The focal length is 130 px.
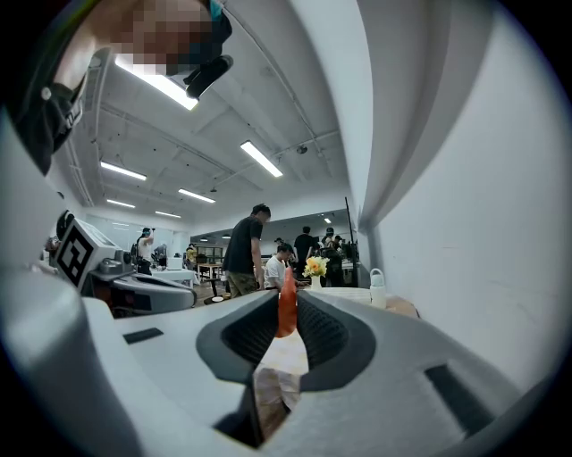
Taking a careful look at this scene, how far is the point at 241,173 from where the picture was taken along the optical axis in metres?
3.79

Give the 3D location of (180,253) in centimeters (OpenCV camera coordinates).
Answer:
(-487.9, 128.8, 512.6)

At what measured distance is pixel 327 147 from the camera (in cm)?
250.4

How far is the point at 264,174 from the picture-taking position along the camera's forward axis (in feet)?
12.90

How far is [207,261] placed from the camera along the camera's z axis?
16.380 ft

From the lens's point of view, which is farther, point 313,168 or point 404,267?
point 313,168

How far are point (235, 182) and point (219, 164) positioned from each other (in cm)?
117.3

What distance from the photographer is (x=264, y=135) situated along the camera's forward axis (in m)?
2.29

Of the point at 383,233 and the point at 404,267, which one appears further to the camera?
the point at 383,233

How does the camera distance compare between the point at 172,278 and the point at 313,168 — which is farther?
the point at 313,168

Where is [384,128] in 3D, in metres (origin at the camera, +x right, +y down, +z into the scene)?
(0.351, -0.350, 0.363)

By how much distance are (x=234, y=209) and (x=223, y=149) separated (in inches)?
105.06

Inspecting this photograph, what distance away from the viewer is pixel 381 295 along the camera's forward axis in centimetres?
56.5

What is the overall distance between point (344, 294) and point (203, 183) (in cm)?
530.6

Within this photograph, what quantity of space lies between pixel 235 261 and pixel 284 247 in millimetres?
986

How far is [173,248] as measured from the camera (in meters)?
5.09

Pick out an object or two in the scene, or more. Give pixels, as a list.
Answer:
- shrimp (286,307)

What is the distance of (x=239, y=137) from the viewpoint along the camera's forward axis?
2452 millimetres
